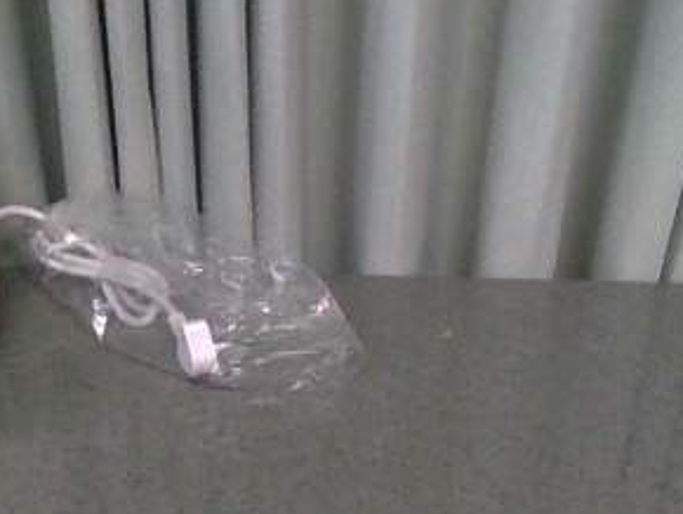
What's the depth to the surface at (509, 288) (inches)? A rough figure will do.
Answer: 27 inches.
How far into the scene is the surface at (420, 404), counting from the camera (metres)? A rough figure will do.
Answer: 0.53 metres.
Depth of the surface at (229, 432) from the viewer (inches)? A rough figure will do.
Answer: 20 inches.
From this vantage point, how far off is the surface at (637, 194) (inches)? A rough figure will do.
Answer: 27 inches.
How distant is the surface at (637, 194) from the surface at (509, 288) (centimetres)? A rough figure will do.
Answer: 11 centimetres.
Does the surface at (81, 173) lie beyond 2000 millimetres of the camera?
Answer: No.
